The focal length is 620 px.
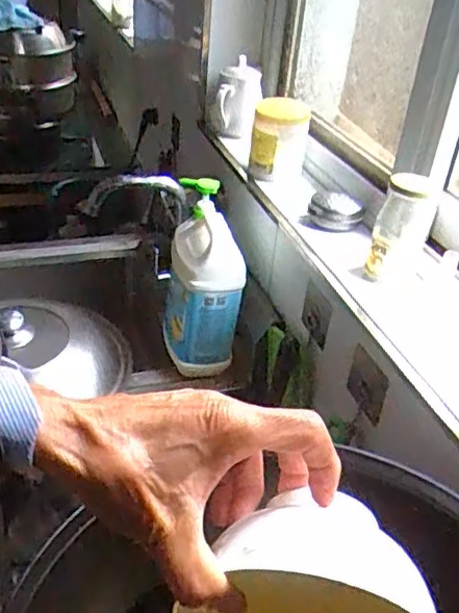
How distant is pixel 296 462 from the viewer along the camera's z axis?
35.7cm

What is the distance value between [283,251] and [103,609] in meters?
0.55

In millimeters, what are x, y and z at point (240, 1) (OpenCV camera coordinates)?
(21, -561, 1134)

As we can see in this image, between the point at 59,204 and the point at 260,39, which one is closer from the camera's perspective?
the point at 260,39

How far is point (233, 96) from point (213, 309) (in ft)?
1.45

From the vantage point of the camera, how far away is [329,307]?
2.576ft

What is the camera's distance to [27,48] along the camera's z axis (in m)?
1.64

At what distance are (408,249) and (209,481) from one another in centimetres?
49.9

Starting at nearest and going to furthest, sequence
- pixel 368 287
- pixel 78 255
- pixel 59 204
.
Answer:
pixel 368 287, pixel 78 255, pixel 59 204

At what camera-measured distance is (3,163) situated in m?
1.87

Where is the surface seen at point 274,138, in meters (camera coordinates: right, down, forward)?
(0.069, -0.259, 0.956)

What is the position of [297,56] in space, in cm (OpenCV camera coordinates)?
(11.9, -43.9, 108.8)

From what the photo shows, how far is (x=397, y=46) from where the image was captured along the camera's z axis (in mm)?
797

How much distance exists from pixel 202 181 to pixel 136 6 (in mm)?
1392

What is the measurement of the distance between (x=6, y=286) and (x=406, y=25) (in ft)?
2.91

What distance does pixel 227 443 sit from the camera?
30.9 centimetres

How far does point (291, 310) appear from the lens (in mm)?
829

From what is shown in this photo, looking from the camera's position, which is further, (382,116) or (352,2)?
(352,2)

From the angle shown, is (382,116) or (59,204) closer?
(382,116)

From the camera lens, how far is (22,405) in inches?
11.42

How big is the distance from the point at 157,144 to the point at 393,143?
0.82 metres

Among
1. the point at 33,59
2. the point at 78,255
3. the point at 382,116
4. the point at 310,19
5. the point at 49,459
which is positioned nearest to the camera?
the point at 49,459

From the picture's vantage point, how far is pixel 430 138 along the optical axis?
28.74 inches
